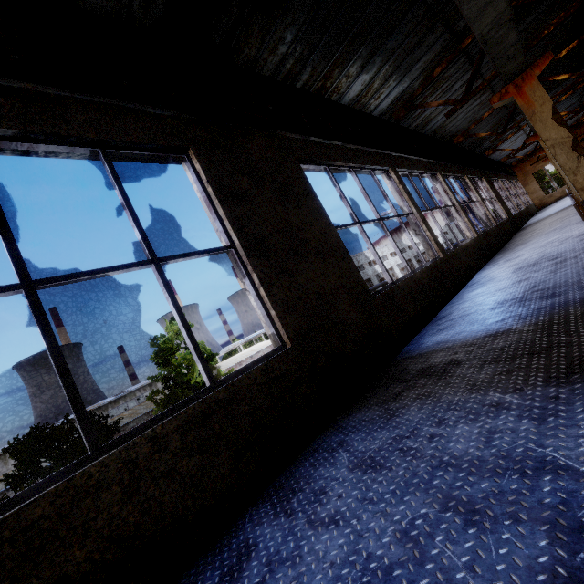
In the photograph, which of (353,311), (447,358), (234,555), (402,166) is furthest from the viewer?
(402,166)

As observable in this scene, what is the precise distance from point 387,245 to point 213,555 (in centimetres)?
5854

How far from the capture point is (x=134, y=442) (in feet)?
6.67

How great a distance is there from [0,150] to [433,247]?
25.4 ft

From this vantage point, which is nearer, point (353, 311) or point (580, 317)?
point (580, 317)

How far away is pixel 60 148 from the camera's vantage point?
8.70ft

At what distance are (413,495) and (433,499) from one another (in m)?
0.12

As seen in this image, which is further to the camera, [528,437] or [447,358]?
[447,358]

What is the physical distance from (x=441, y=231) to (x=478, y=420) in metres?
7.52

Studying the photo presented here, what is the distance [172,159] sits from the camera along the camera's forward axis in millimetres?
3453

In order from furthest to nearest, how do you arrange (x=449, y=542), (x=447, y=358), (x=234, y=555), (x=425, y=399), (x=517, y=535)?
(x=447, y=358) → (x=425, y=399) → (x=234, y=555) → (x=449, y=542) → (x=517, y=535)

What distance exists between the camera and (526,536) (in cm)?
110

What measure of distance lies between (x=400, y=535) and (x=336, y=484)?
2.30ft

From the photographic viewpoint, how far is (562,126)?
6.40 meters

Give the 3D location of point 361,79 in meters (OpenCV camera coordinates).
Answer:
(1.64, -4.98, 6.86)

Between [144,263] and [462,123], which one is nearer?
[144,263]

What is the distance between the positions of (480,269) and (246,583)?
955 centimetres

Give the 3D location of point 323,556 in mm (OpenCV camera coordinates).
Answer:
(160, 1341, 1482)

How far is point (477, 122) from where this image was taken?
43.1 feet

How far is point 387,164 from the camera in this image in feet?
24.6

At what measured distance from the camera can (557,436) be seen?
1.47 meters

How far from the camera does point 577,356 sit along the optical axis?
2039 mm

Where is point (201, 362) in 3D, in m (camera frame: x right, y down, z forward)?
(-0.81, 0.63, 2.61)
